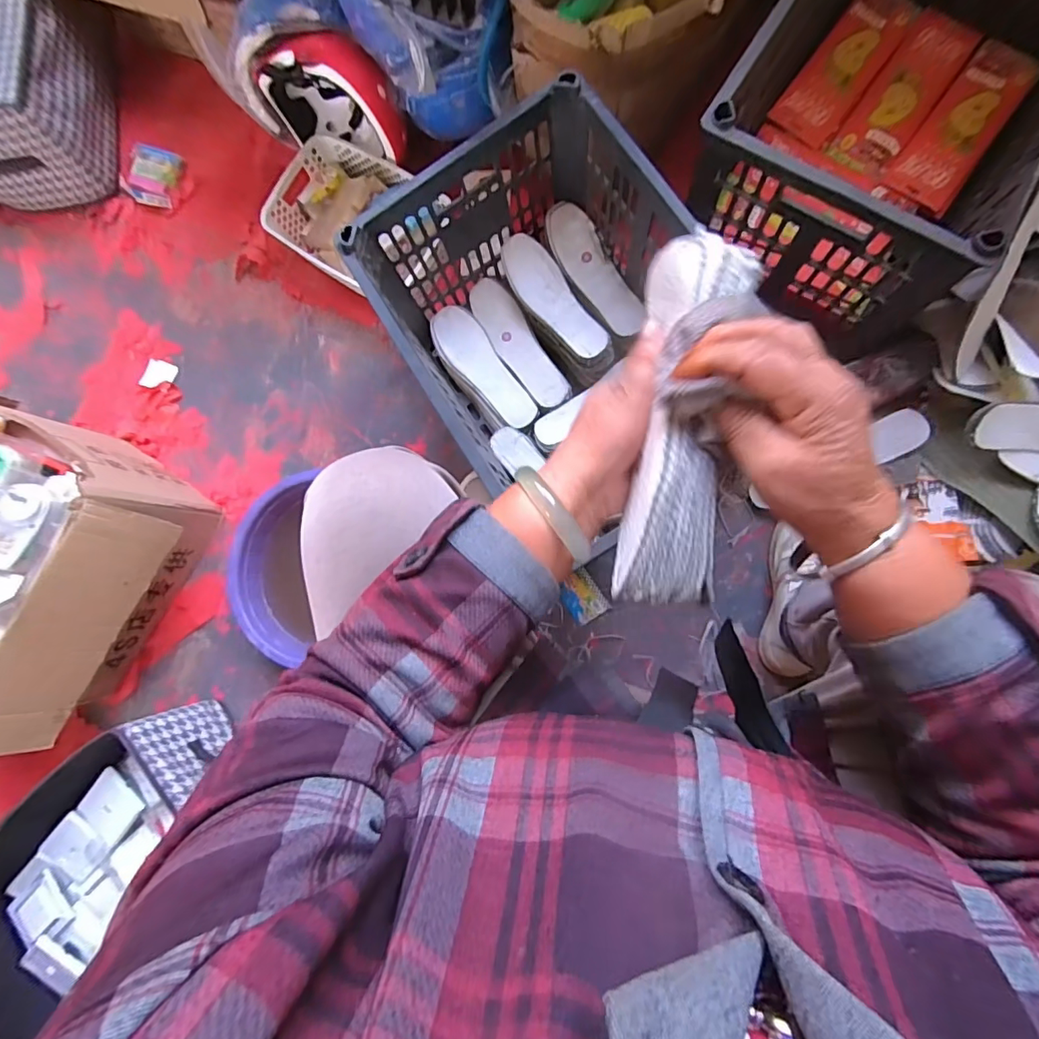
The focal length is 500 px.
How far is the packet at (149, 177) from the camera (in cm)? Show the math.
Edge pixels: (159, 148), (142, 205)
Real span ≈ 11.5 cm
Apparent span = √((159 - 142)² + (205 - 148)²) = 59 px
Distance from the camera = focal length · real span / apparent span = 500 · 11.5 / 59 = 97.5 cm
